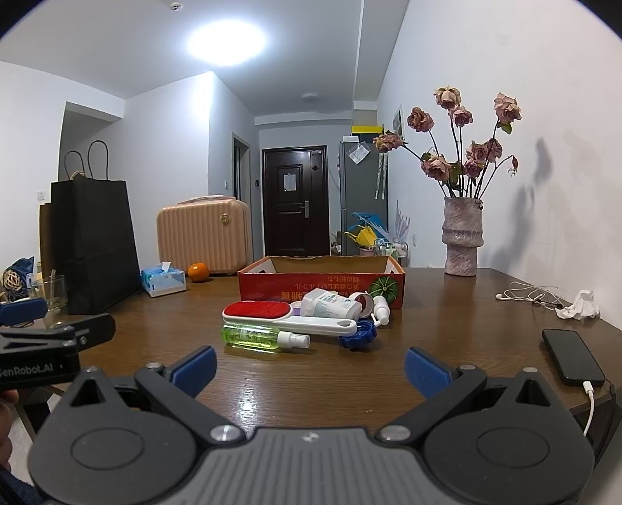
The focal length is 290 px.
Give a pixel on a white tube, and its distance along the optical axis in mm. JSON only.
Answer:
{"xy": [330, 305], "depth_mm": 429}

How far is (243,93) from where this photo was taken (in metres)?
3.337

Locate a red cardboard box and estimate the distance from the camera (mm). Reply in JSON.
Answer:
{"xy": [323, 281], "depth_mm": 533}

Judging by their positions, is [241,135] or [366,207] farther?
[241,135]

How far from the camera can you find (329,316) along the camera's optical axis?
1.391ft

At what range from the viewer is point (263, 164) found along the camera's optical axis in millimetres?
4794

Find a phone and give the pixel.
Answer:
(572, 355)

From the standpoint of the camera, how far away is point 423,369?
0.108 meters

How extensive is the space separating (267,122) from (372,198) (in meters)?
2.575

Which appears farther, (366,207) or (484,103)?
(366,207)

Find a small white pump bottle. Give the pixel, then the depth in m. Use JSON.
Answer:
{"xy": [380, 309], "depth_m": 0.467}

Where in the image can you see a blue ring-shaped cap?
[359, 338]

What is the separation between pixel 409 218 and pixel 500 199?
57.24 inches

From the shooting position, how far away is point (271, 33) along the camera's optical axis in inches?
76.70

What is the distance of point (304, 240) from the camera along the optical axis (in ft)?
16.578

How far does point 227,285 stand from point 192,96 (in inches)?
120.01

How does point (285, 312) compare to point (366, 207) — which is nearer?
point (285, 312)

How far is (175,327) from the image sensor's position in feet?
1.516

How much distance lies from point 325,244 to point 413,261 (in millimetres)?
3012

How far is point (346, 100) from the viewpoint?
3.737 m

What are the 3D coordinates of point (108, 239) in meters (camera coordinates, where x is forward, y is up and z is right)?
(0.576, 0.102, -0.499)

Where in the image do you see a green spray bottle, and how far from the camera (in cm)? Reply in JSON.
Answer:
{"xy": [260, 339], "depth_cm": 38.2}

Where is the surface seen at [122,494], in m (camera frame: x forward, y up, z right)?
(0.031, -0.037, -0.033)
